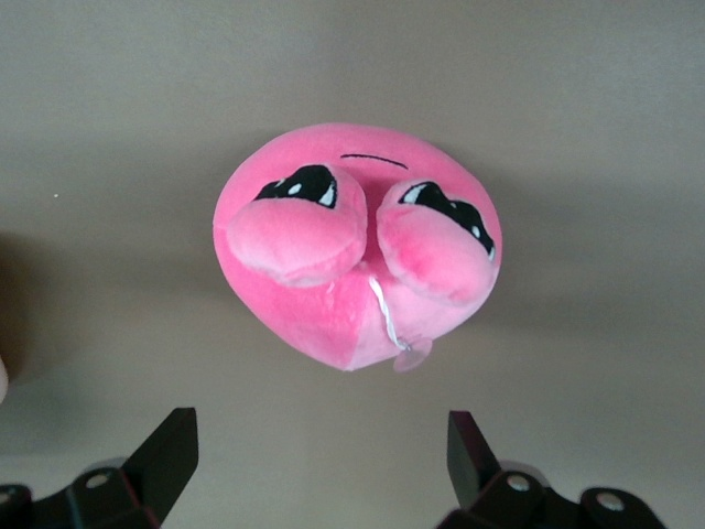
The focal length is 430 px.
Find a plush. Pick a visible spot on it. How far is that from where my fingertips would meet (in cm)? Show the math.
Where the fingertips would meet: at (327, 421), depth ≈ 16.4 cm
Plush: at (358, 239), depth ≈ 16.5 cm
Forward = object depth − fingertip depth = 16.5 − 16.4 = 0.1 cm
Right of the fingertips ≈ 1.2 cm
Down from the fingertips ≈ -7.0 cm
Straight-line distance = √(forward² + right² + down²) = √(0.1² + 1.2² + (-7.0)²) = 7.1 cm
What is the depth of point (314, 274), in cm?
16.0
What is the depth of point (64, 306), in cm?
38.7
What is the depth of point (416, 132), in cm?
31.6
